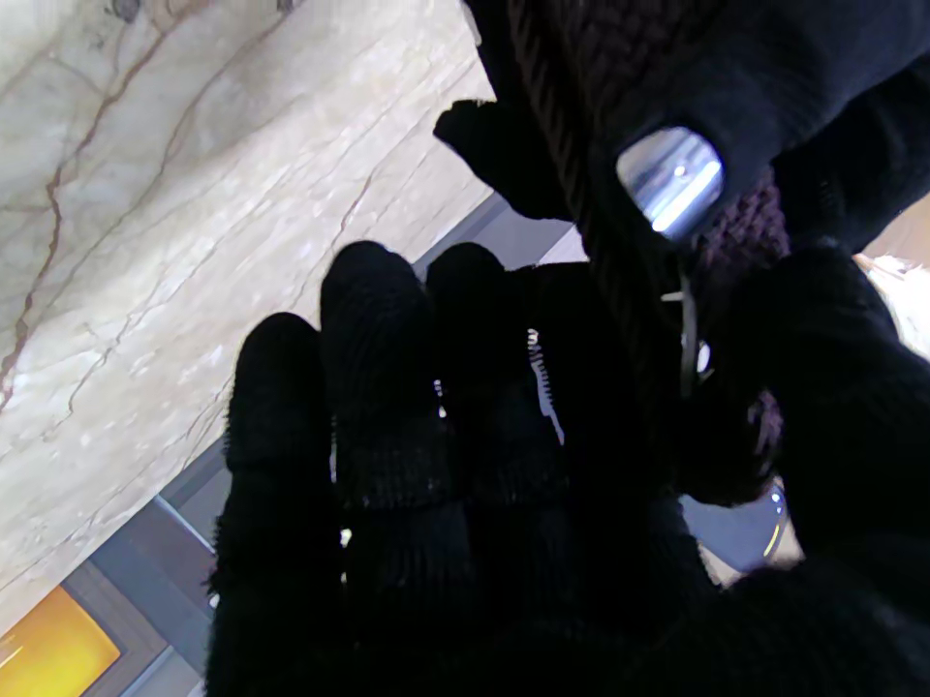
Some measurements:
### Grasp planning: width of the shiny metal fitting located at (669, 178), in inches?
0.5in wide.

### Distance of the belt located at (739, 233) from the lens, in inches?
Its depth is about 3.5in.

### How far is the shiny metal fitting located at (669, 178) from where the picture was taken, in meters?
I'd say 0.077m.

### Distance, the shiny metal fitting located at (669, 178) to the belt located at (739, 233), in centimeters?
The distance is about 2.0cm.

